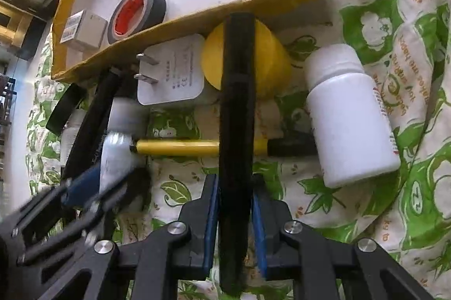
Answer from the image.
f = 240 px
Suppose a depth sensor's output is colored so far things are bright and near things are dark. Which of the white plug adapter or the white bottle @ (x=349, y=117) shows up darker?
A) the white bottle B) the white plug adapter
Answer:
A) the white bottle
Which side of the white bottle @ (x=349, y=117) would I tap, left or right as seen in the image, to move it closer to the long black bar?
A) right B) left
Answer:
A) right
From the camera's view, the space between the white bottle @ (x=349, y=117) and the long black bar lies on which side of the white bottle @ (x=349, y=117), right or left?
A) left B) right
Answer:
A) left
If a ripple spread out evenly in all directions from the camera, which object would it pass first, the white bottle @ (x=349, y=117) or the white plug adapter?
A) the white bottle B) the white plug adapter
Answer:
A) the white bottle
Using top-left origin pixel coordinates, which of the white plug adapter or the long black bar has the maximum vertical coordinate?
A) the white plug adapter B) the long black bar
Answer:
B) the long black bar
